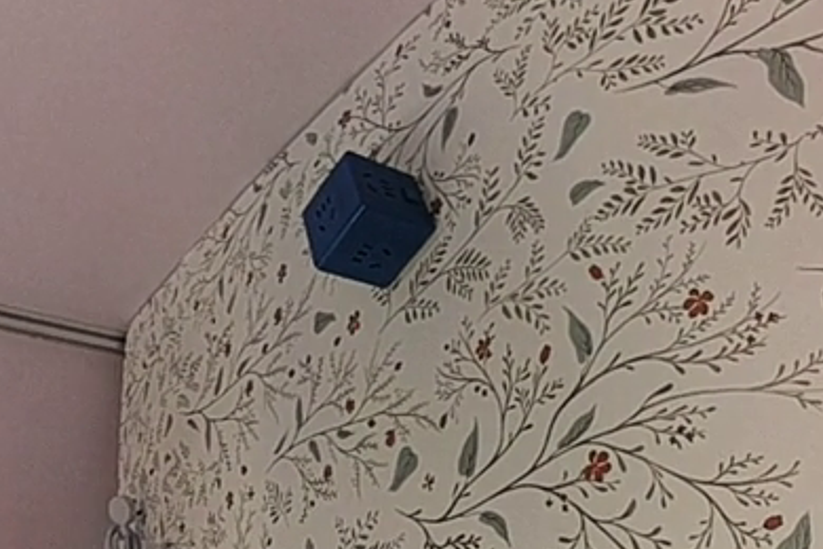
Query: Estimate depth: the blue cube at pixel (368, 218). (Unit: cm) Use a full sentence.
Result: From where the picture was taken, the blue cube at pixel (368, 218) is about 43.6 cm away.
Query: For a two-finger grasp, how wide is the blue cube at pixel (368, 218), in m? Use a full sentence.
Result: To fit around the blue cube at pixel (368, 218), the fingers should spread 0.078 m.
